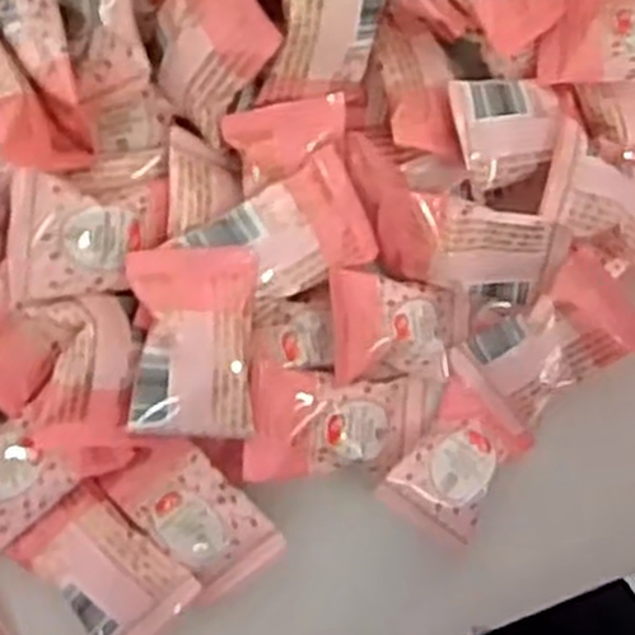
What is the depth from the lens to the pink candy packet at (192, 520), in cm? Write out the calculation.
Opposite edges: (138, 449), (256, 571)
True size across the view ≈ 6.0 cm
Apparent size = sqrt((256 - 138)^2 + (571 - 449)^2) = 170 px
Focal length ≈ 990 px
Depth = focal length * true size / apparent size = 990 * 6.0 / 170 = 34.9 cm
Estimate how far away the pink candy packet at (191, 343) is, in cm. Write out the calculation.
Opposite edges: (191, 248), (191, 437)
True size across the view ≈ 6.4 cm
Apparent size = 437 - 248 = 189 px
Depth = focal length * true size / apparent size = 990 * 6.4 / 189 = 33.5 cm
